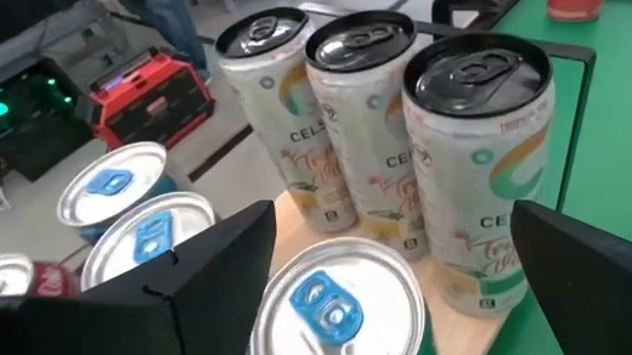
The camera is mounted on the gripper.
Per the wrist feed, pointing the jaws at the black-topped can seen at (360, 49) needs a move up.
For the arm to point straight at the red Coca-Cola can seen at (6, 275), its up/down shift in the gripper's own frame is 5 centimetres down.
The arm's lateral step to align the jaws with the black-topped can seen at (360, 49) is 1 centimetre to the left.
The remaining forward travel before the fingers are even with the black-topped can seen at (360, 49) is 9 centimetres.
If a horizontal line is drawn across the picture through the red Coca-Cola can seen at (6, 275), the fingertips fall above it.
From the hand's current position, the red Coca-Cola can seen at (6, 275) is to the left.
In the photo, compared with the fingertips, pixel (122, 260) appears lower.
